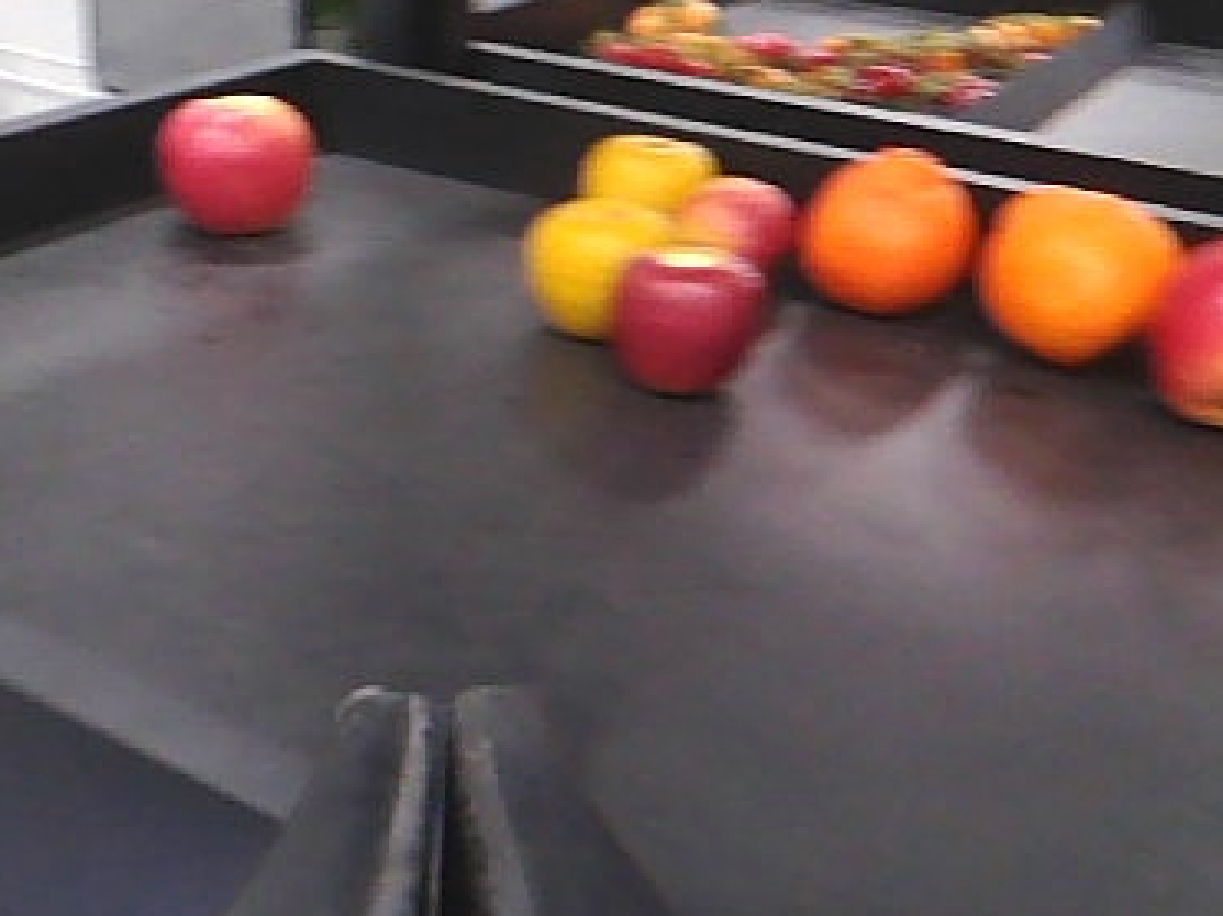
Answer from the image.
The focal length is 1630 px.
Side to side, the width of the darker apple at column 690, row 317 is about 8 centimeters.
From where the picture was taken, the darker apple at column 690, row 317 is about 82 centimeters away.
